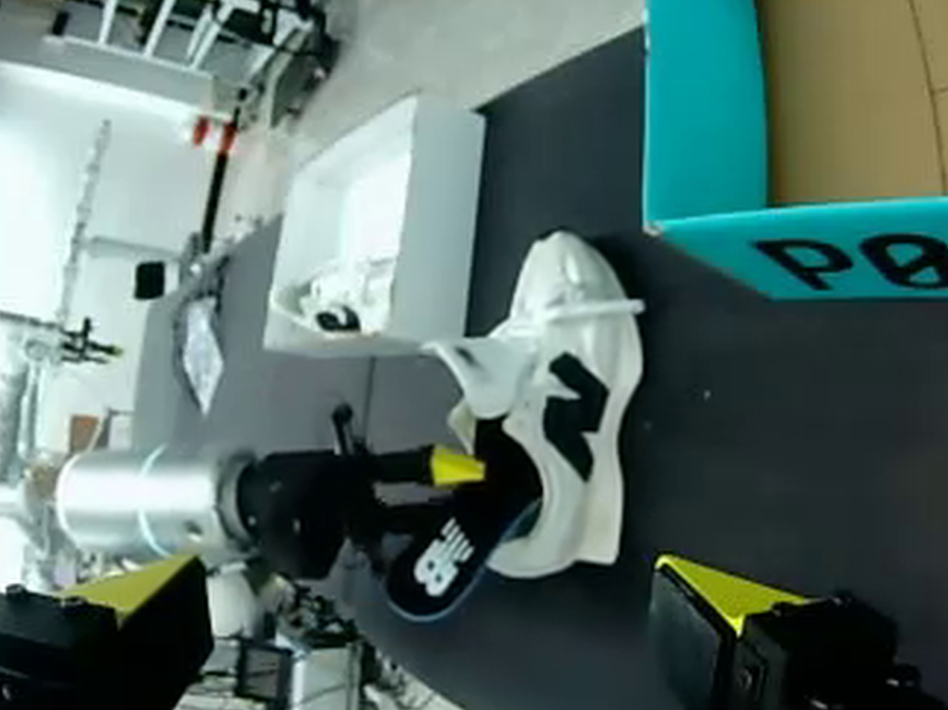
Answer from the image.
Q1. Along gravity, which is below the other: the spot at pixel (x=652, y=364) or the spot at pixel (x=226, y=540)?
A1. The spot at pixel (x=652, y=364)

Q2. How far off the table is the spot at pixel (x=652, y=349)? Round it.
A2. 0.00 meters

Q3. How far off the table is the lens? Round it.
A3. 0.41 meters

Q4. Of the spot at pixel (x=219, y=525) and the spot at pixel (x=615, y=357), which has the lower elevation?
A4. The spot at pixel (x=615, y=357)

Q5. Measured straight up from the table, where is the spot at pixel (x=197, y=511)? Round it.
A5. 0.29 meters

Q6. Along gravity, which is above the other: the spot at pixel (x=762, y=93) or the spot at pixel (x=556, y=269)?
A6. The spot at pixel (x=556, y=269)

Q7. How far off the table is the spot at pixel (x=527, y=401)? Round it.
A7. 0.09 meters

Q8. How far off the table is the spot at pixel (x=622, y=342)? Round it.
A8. 0.03 meters

